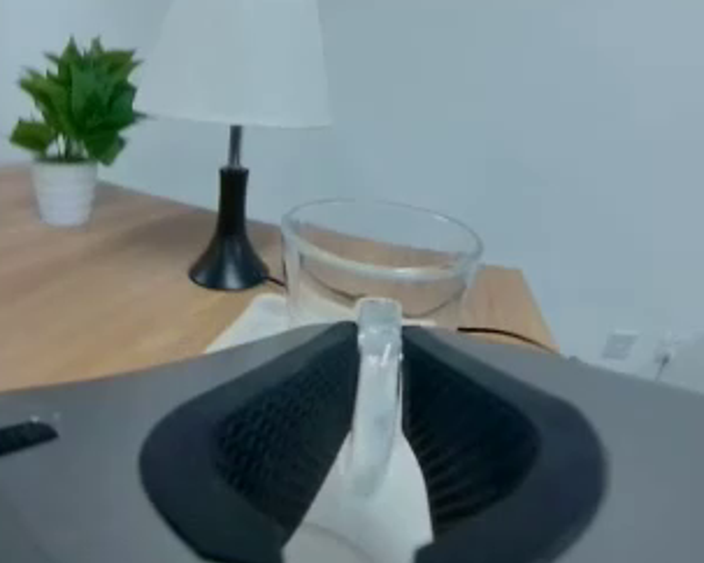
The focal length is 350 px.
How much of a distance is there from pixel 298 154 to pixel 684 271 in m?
1.255

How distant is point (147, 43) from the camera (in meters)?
1.035

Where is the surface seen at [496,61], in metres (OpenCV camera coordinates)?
(0.391, -0.561, 0.754)

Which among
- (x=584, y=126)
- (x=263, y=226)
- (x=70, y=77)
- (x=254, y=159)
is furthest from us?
(x=254, y=159)

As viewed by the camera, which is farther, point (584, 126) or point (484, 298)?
point (584, 126)

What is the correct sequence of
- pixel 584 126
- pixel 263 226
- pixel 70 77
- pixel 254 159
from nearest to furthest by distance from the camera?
pixel 70 77
pixel 263 226
pixel 584 126
pixel 254 159

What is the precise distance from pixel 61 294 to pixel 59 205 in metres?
0.210

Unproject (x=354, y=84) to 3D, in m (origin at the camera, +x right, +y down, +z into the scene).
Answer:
(0.002, -0.555, 0.894)

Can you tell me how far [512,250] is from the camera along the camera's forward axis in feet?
3.188

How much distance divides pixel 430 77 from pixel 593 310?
33.79 inches

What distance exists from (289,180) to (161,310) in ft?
2.655

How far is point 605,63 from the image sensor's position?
2.189 feet

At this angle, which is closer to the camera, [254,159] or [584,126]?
[584,126]

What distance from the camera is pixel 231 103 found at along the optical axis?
0.256 meters

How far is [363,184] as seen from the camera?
102.1cm

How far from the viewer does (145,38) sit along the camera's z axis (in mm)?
1029

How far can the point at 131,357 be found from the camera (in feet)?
0.940

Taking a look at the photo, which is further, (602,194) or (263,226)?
(602,194)

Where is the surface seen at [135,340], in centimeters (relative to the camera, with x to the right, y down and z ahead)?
(-19.1, 6.3, 30.6)

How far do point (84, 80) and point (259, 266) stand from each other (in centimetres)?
35.3

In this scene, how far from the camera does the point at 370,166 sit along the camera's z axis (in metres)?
0.990

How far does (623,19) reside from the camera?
594 mm

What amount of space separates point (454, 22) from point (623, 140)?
58.2 cm
